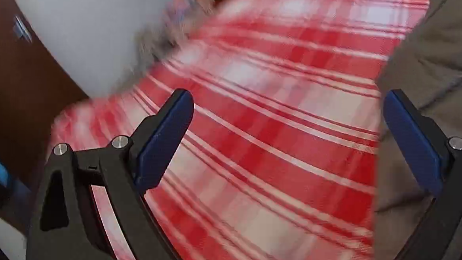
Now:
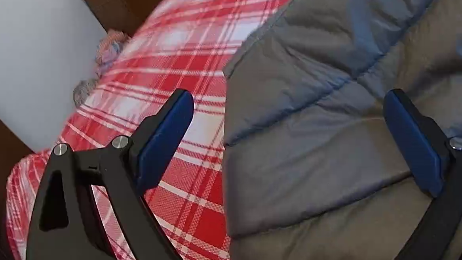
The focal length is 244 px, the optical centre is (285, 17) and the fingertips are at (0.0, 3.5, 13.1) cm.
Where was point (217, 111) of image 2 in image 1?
[359, 92]
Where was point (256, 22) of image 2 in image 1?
[388, 7]
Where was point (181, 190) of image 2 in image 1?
[318, 168]
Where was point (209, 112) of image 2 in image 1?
[348, 91]
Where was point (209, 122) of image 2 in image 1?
[346, 101]
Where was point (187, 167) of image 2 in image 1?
[327, 146]
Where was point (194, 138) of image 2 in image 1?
[331, 116]
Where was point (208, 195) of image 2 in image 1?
[353, 175]
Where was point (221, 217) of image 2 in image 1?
[367, 197]
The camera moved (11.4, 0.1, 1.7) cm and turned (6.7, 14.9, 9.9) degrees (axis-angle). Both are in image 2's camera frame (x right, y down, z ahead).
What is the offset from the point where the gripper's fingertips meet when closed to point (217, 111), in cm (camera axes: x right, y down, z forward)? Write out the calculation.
Match in image 1: (359, 92)
Lens distortion: too large to triangulate
Estimated depth ≈ 26.0 cm
Right of the camera ≈ -7.9 cm
Down from the camera ≈ 10.9 cm
From the fingertips = (right, down, depth) - fingertips = (-7.9, 10.9, 26.0) - (0.0, 3.5, 13.1) = (-7.9, 7.4, 12.9) cm
Would the fingertips close on that exact spot? no
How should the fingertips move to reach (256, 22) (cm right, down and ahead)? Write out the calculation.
Match in image 1: (388, 7)
Lens distortion: too large to triangulate
Estimated depth ≈ 38.0 cm
Right of the camera = (x - centre x) × depth / focal length = (256 - 285) × 38.0 / 244 = -4.5 cm
Down from the camera = (y - centre y) × depth / focal length = (22 - 17) × 38.0 / 244 = 0.8 cm
From the fingertips = (right, down, depth) - fingertips = (-4.5, 0.8, 38.0) - (0.0, 3.5, 13.1) = (-4.5, -2.7, 24.9) cm
Would the fingertips close on that exact spot? no
